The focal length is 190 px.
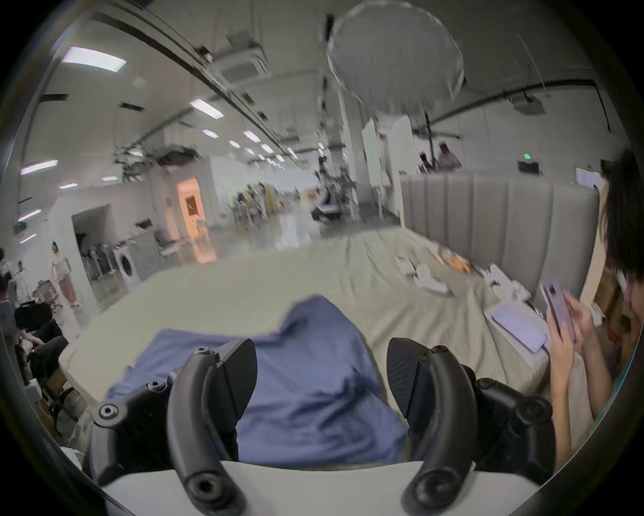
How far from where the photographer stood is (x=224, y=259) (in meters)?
1.172

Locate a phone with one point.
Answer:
(558, 310)

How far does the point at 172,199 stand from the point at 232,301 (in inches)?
330.08

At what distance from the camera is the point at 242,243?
3.966 meters

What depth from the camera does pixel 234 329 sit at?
0.494 meters

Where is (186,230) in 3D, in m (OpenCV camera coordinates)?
(-5.516, -1.103, 6.433)

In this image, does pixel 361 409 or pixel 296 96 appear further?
pixel 296 96

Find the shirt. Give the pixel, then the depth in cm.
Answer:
(305, 384), 30.8 cm

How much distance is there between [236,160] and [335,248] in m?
7.582

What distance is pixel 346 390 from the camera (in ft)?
0.867

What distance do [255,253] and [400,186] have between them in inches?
40.71

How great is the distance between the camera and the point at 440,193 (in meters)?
0.724

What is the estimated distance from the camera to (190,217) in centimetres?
633.7

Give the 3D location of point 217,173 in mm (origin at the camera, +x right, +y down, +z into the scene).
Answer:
(-4053, -3258, 6164)

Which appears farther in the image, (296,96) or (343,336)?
(296,96)

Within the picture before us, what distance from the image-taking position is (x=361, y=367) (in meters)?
0.330

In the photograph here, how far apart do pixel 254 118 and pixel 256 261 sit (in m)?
7.344

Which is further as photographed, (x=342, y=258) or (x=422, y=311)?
(x=342, y=258)

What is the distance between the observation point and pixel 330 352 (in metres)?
0.372

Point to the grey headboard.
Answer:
(505,216)
